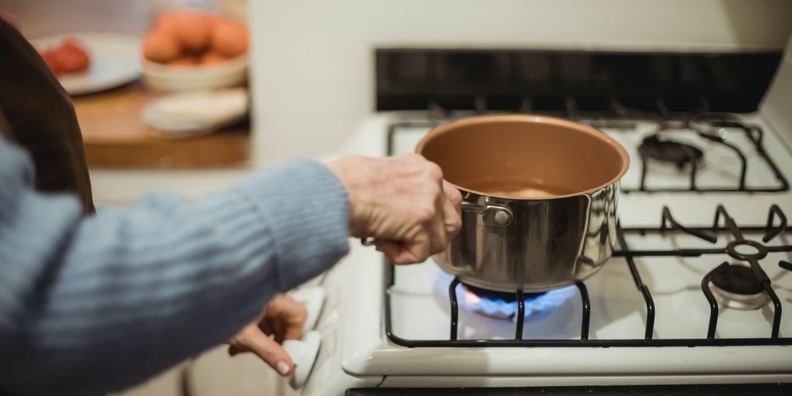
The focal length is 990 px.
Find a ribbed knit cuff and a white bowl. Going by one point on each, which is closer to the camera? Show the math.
Ribbed knit cuff: pixel (302, 217), depth ≈ 86.2 cm
White bowl: pixel (195, 75), depth ≈ 151.7 cm
Depths: 86.2 < 151.7
Closer: ribbed knit cuff
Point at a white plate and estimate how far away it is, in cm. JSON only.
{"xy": [103, 61], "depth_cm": 163.7}
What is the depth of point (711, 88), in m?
1.373
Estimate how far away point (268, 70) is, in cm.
138.1
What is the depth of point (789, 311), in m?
1.057
